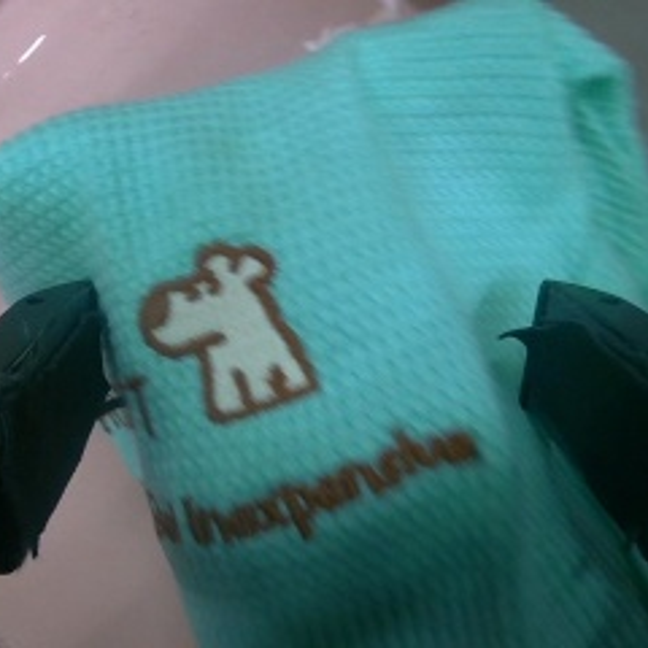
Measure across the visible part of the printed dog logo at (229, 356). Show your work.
True size ≈ 2.3 cm
Edge pixels: (197, 265), (250, 415)
Size in pixels = √((250 - 197)² + (415 - 265)²) = 159 px
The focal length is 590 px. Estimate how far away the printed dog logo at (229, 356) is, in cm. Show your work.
Distance from the camera = focal length × true size / size in pixels = 590 × 2.3 / 159 = 8.5 cm
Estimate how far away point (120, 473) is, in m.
0.141
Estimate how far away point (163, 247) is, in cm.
8.7
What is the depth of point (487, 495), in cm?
7.9
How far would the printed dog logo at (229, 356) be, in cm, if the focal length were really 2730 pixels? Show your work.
Distance from the camera = focal length × true size / size in pixels = 2730 × 2.3 / 159 = 39.5 cm
